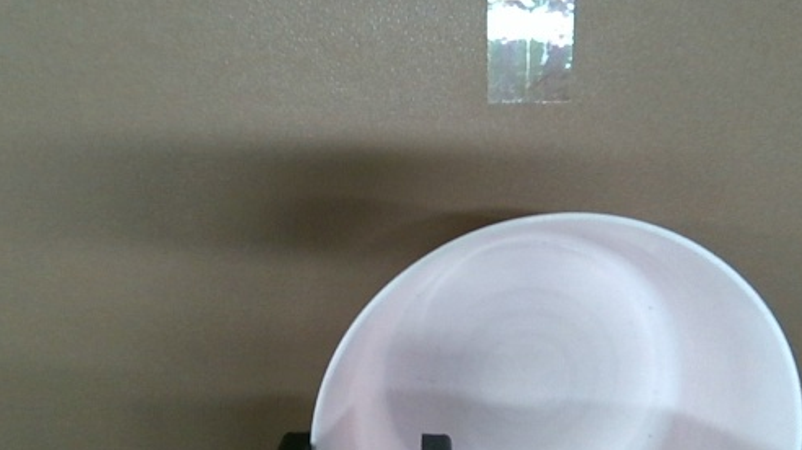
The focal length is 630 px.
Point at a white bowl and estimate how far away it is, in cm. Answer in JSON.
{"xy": [608, 379], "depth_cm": 19.5}
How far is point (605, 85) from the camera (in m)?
0.180
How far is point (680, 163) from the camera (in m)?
0.184
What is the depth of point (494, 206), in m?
0.187
